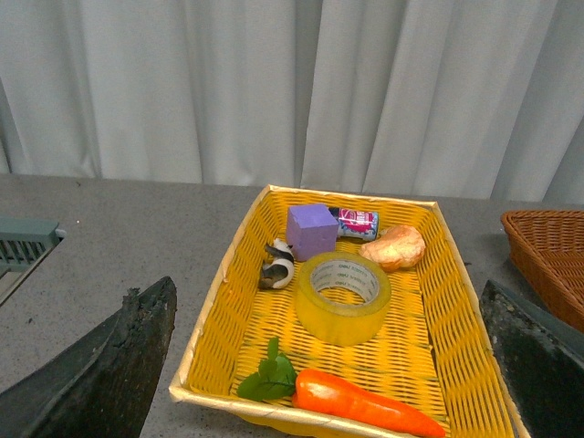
**Question:** Left or right: which way does the tape travel to reach the basket at pixel (429, 359) in this shot?
**Answer:** right

**Question:** From what you can see, is the tape too wide to fit between fingers opened to 20 cm?
**Answer:** nope

